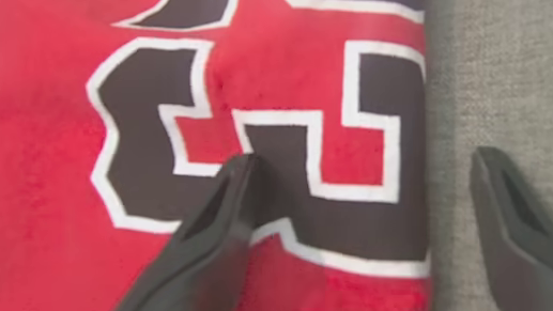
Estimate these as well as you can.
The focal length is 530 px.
Question: Does the point at (x=203, y=21) appear closer to the camera than the point at (x=269, y=282) in this picture? True or false?
Answer: False.

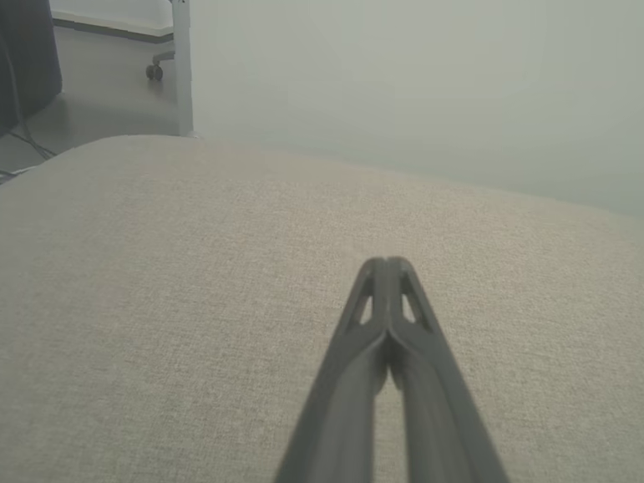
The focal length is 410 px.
Question: Does the point at (x=463, y=21) appear closer to the camera than the point at (x=177, y=335) in this picture? True or false?
Answer: False.

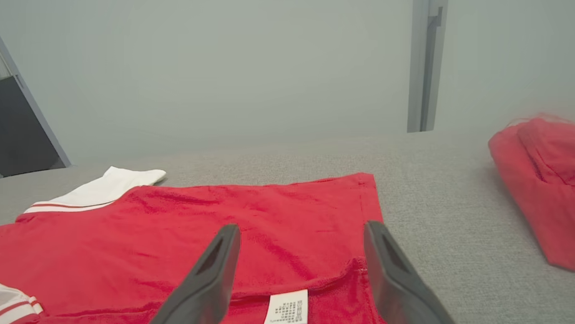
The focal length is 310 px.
Question: Does the point at (x=188, y=133) appear closer to the camera than the point at (x=421, y=291) in this picture? True or false?
Answer: False.

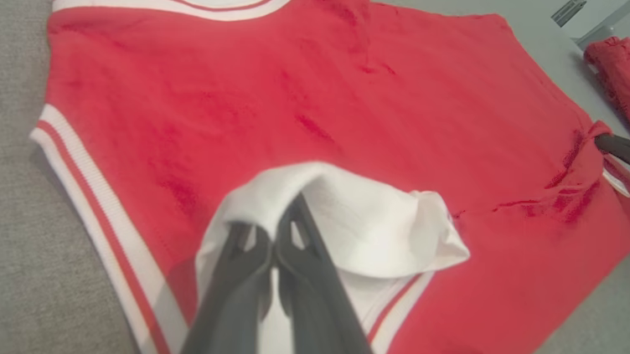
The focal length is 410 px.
Question: Does the point at (x=395, y=351) appear closer to the camera than the point at (x=421, y=157) in this picture? True or false?
Answer: True.

